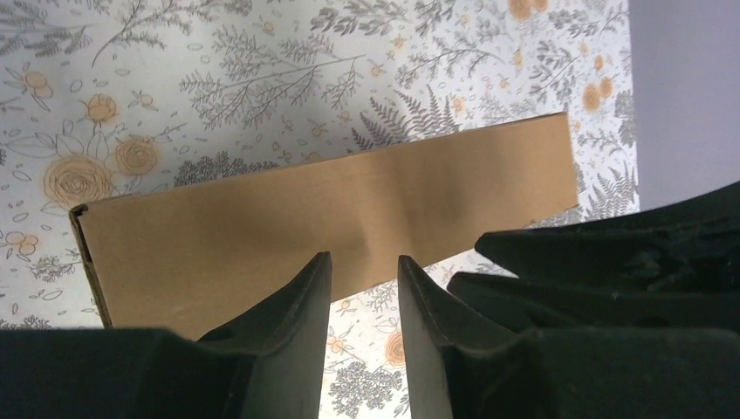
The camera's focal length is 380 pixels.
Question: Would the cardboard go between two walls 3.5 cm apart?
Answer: nope

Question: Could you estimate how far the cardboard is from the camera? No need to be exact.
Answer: The distance from the camera to the cardboard is 13 cm.

